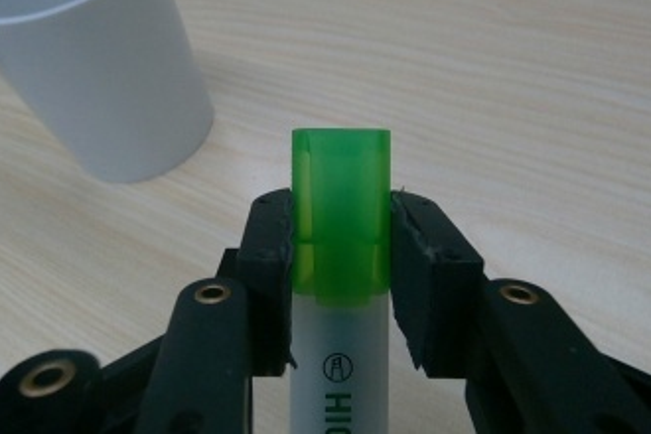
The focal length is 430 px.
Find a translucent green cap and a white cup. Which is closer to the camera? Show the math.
Translucent green cap: pixel (340, 156), depth ≈ 9.3 cm
White cup: pixel (72, 22), depth ≈ 15.2 cm
Depths: 9.3 < 15.2
Closer: translucent green cap
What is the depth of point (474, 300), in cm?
7.4
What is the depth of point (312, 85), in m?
0.254
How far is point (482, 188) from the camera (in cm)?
20.0
